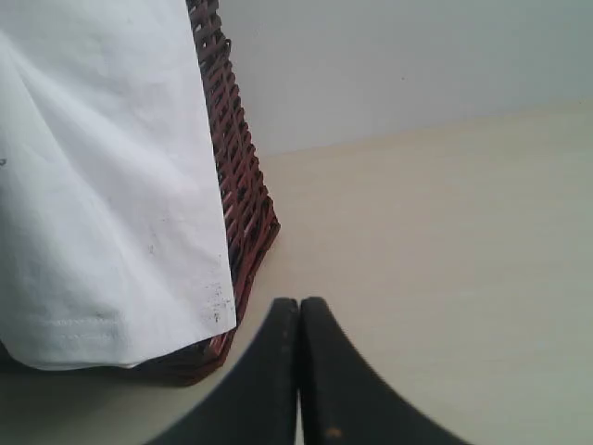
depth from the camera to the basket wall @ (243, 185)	17.1 in
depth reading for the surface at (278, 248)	18.6 in
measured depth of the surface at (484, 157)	21.9 in
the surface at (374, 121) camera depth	26.7 in
